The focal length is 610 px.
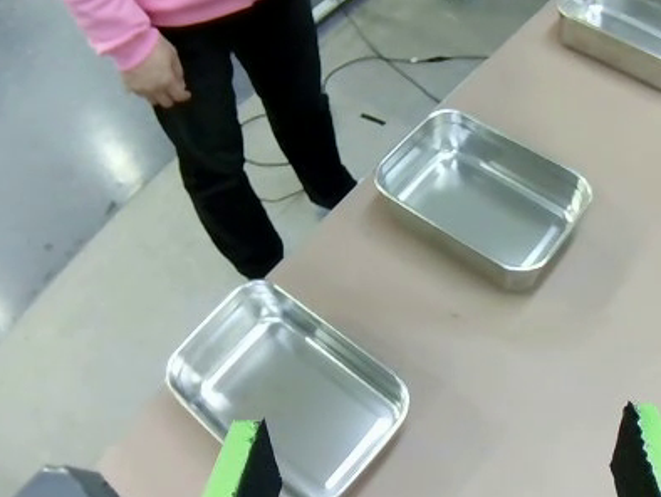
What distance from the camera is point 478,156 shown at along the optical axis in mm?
611

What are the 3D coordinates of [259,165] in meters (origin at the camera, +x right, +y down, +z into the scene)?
(-0.231, -0.265, 1.932)

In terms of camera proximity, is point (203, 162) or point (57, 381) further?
point (57, 381)

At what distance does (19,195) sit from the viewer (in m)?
2.110

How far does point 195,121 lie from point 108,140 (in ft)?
3.958

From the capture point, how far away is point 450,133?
2.009ft

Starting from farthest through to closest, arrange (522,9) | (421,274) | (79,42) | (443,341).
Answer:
(79,42)
(522,9)
(421,274)
(443,341)

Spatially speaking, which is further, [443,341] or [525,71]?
[525,71]

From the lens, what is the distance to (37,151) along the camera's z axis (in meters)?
2.218

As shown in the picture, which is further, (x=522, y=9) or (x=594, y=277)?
(x=522, y=9)

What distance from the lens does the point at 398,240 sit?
59.1 cm

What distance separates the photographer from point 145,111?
219.7 centimetres

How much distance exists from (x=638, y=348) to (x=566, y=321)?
0.233 feet

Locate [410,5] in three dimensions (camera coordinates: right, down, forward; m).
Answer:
(0.295, -0.951, 2.243)

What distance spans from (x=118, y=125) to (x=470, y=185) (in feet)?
6.199

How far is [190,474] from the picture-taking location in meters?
0.501

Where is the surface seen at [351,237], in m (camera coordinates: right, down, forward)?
(0.020, -0.011, 0.602)

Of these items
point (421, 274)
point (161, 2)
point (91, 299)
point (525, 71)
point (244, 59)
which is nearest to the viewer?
point (421, 274)

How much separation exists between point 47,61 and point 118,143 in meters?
0.852

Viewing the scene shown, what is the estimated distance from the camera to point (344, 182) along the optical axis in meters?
1.635

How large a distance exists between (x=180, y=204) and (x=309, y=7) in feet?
3.152

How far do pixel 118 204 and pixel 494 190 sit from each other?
163.6 cm

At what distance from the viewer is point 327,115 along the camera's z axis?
141.7 centimetres
